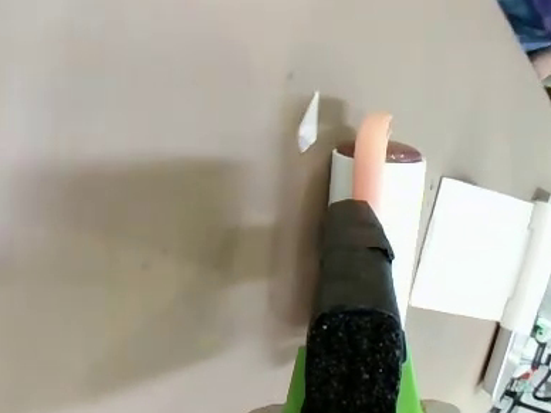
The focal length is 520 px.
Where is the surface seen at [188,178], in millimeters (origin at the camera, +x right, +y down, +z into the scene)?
(-31, -10, 182)

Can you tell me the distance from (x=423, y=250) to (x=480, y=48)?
0.173 meters

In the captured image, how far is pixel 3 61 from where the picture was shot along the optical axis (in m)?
0.119

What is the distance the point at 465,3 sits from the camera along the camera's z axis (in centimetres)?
33.8

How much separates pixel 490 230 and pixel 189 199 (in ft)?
0.918

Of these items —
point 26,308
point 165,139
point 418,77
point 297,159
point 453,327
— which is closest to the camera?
point 26,308

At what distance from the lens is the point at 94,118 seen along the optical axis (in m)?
0.146

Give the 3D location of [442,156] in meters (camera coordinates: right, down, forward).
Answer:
(0.124, -0.037, 0.368)

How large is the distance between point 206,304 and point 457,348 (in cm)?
44.7

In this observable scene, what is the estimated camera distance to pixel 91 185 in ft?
0.496

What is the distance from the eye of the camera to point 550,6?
1.839 ft

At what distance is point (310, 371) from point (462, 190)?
305 mm

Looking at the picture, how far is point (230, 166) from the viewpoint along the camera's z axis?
0.198 m

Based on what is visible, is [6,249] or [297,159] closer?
[6,249]

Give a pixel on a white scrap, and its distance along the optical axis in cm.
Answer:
[308,121], 22.8 cm

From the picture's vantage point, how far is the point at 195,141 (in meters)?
0.180

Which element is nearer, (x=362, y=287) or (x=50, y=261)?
(x=362, y=287)

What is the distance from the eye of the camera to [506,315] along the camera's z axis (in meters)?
0.383
